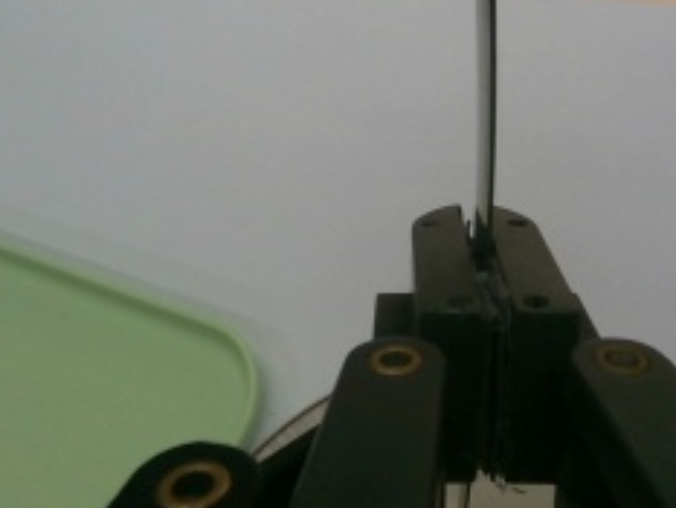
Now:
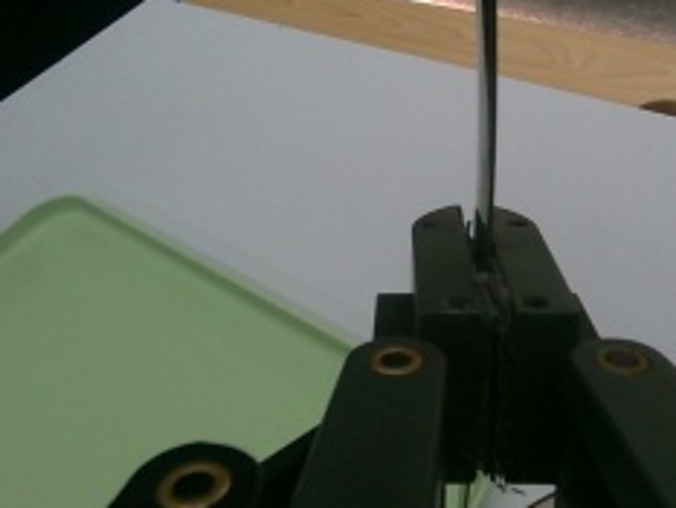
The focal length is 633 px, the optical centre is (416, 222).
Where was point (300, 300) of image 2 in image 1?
[68, 245]
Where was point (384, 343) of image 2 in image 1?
on the gripper
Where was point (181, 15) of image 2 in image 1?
out of view
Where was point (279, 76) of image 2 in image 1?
[46, 1]
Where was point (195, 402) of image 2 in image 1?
out of view
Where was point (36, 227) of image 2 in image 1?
out of view
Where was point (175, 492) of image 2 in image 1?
on the gripper
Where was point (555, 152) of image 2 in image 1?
[346, 39]
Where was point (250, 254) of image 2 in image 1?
[12, 203]
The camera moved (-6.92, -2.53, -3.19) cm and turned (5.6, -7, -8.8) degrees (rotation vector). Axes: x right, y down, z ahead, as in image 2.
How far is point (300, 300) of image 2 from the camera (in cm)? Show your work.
Same point in image 1: (68, 245)
Lens distortion: small
Without the rotation = (68, 245) rotated by (-5.6, 7, 8.8) degrees = (157, 259)
Parallax in x = 157 - 300 = -143 px
Pixels from centre = 157 - 416 = -259 px
Depth = (focal length * move right - pixels from centre * move ahead) / parallax = (633 * (-6.92) - (-259) * (-3.19)) / (-143) = (-4380.36 - 826.21) / (-143) = -5206.57 / (-143) = 36.4 cm
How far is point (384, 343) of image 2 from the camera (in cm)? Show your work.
Same point in image 1: it moves with the camera, so can't triangulate
Depth ~ 7.5 cm
